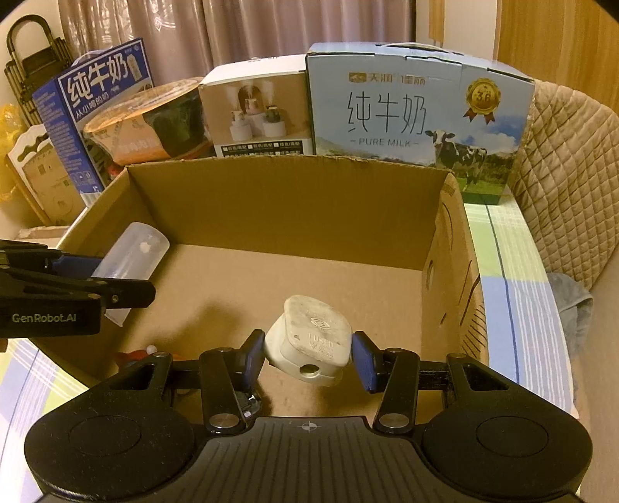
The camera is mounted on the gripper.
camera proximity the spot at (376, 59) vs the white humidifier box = spot at (376, 59)
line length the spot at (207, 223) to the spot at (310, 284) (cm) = 14
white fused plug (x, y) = (312, 337)
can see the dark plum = No
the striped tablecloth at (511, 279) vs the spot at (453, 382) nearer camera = spot at (453, 382)
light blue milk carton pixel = (418, 120)
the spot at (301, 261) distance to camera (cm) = 32
